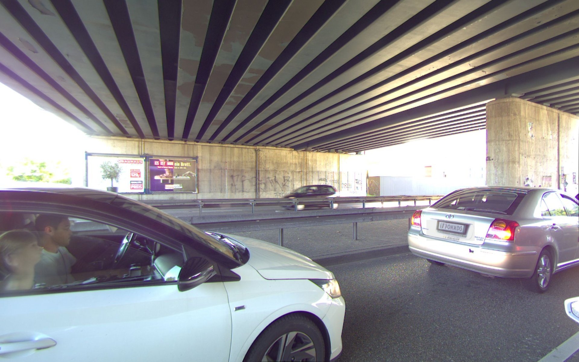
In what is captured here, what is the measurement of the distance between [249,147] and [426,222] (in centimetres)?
2366

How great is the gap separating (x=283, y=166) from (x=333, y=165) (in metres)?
6.32

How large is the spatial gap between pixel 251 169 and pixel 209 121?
9318 mm

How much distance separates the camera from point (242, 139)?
85.5ft

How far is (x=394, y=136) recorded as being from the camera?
26361mm

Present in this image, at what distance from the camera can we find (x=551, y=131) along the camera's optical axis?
13.9 meters

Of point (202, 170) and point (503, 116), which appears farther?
point (202, 170)

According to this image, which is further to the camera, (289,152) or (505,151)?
(289,152)

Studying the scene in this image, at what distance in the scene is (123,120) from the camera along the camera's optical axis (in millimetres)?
18122

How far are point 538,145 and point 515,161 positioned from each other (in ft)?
7.45

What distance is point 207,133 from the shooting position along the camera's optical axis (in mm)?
23326

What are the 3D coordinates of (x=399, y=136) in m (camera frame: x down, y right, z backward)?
(-3.86, 9.24, -25.53)

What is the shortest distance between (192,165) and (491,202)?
23.2m

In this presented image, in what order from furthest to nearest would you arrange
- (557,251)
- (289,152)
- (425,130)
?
(289,152)
(425,130)
(557,251)

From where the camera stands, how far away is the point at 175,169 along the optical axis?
78.6 feet

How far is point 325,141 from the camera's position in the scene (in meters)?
29.7

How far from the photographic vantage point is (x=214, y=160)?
25638 millimetres

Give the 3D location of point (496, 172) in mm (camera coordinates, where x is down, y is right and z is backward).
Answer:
(-443, 8481, -12304)

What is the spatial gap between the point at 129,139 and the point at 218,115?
32.0 ft

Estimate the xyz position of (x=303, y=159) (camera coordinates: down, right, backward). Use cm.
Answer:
(-231, 116, -3024)

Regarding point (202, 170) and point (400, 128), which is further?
point (202, 170)

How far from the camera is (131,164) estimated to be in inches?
880

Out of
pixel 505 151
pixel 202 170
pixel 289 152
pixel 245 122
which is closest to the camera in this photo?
pixel 505 151
